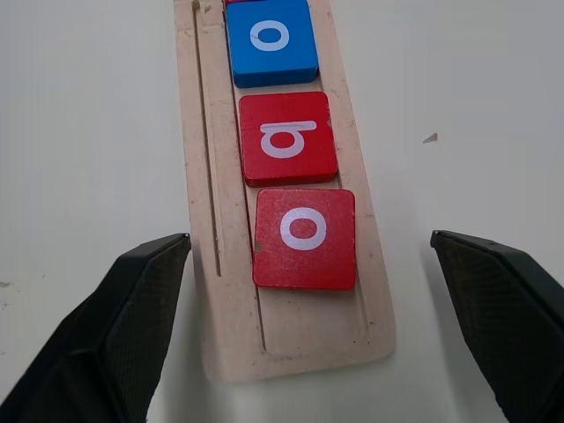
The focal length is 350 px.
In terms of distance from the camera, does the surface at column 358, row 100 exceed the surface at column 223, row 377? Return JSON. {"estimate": true}
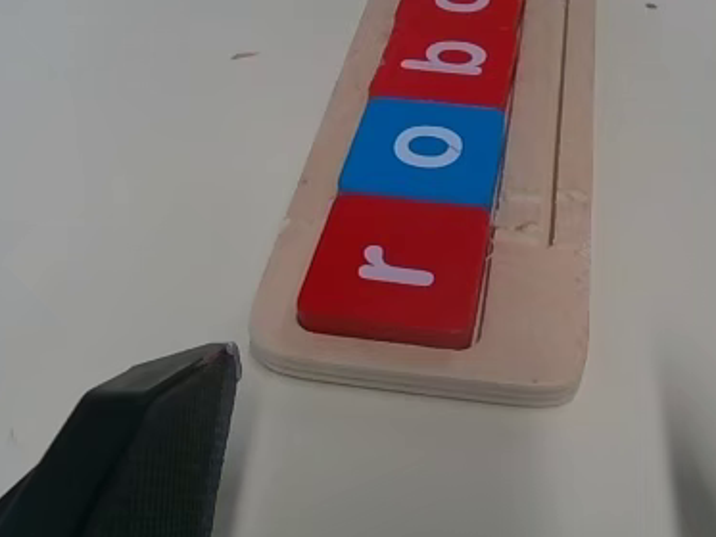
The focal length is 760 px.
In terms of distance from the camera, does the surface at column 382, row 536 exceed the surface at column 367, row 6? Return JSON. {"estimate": false}
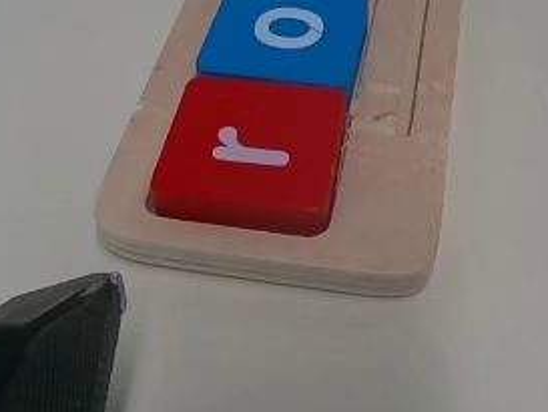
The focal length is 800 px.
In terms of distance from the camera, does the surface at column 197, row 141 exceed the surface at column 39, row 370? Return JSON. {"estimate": true}
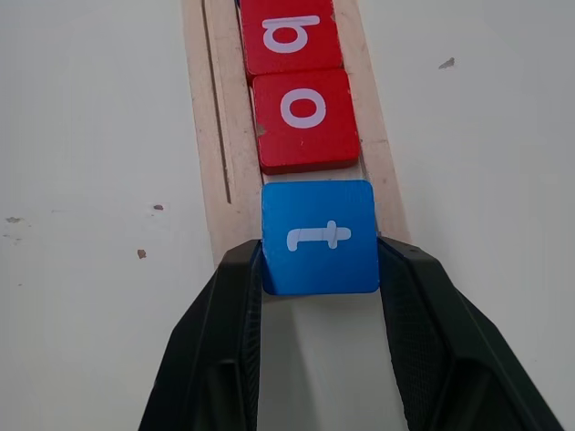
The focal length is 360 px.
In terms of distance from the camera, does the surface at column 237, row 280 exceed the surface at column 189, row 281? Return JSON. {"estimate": false}
